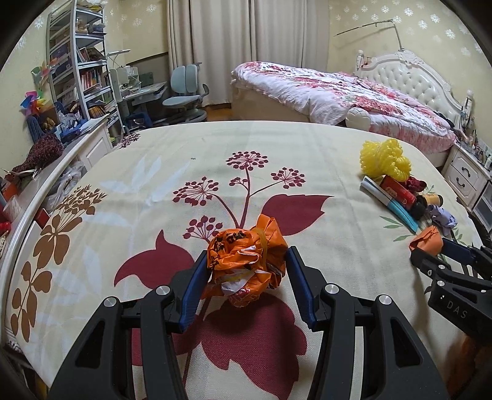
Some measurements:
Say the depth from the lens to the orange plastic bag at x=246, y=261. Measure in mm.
99 mm

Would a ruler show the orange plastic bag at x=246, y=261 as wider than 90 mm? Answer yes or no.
No

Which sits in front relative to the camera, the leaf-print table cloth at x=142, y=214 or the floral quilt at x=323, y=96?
The leaf-print table cloth

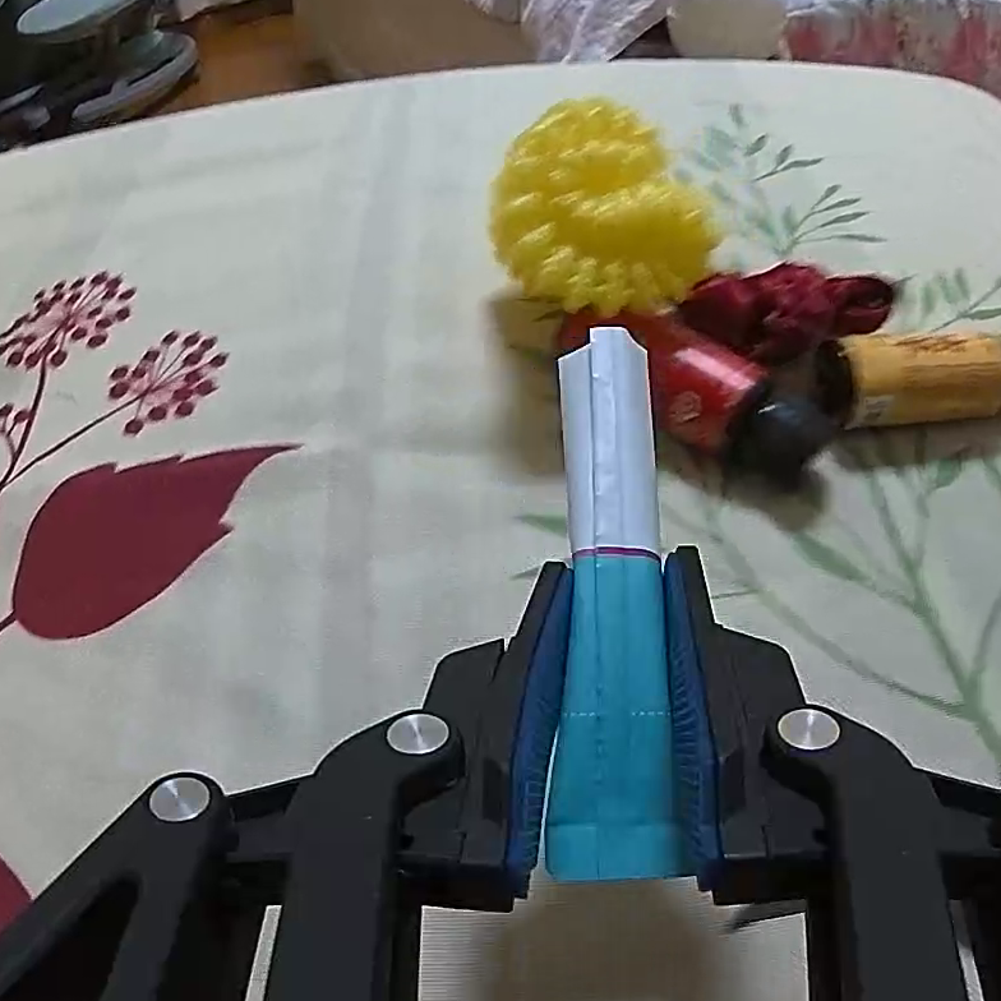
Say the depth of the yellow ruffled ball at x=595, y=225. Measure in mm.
177 mm

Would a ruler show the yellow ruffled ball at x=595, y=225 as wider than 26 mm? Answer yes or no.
Yes

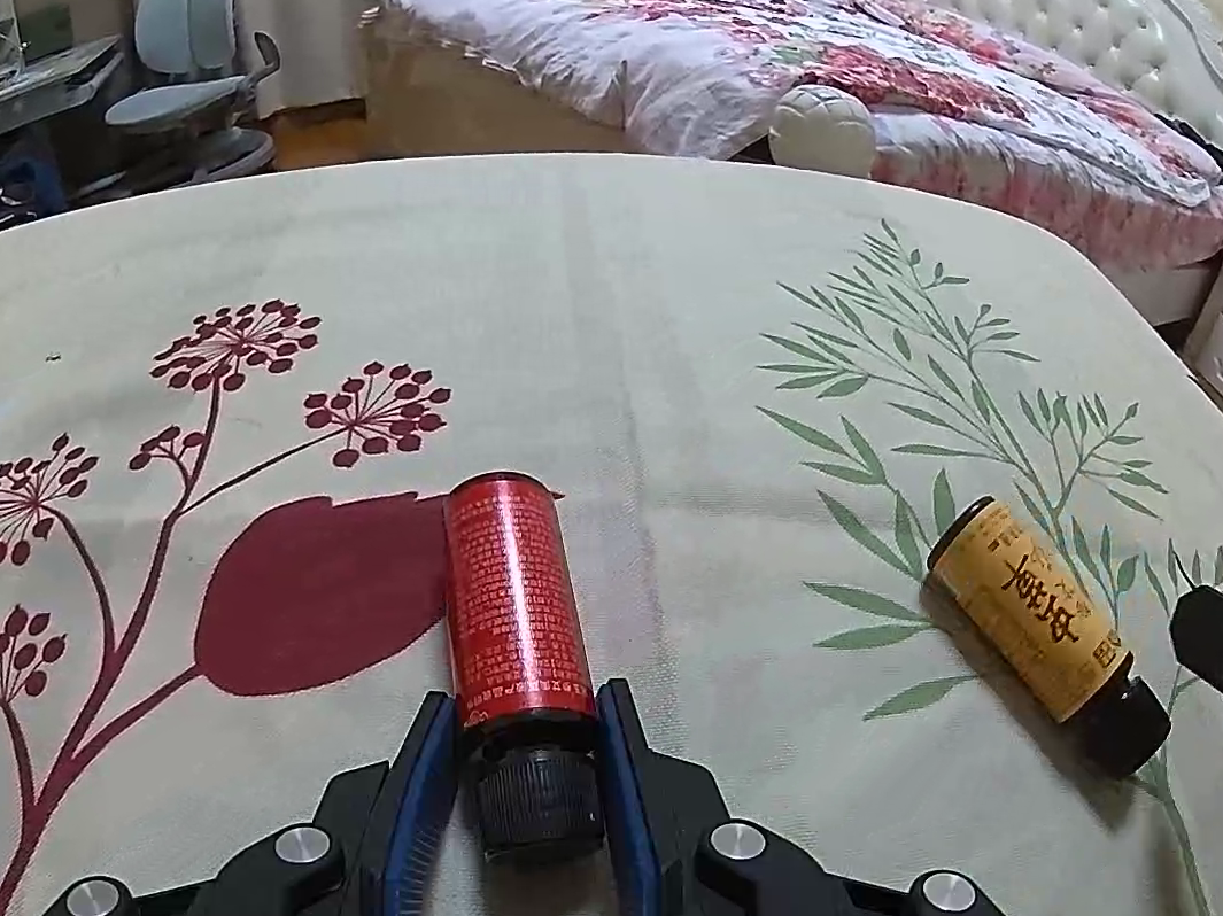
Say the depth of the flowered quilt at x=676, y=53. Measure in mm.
552 mm

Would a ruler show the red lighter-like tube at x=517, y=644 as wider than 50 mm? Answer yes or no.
No

